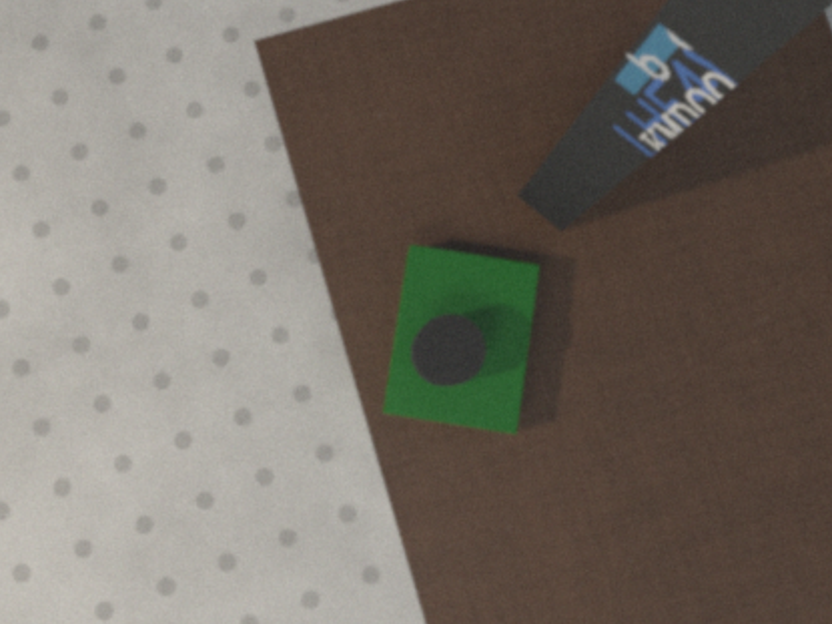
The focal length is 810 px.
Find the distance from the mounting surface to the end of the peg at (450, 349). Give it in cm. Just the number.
2.0

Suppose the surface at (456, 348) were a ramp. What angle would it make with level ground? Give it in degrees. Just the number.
0

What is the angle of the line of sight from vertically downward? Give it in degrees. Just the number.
7

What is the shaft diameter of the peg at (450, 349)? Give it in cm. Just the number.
2.3

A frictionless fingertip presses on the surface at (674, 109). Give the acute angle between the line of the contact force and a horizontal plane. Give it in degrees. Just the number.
0

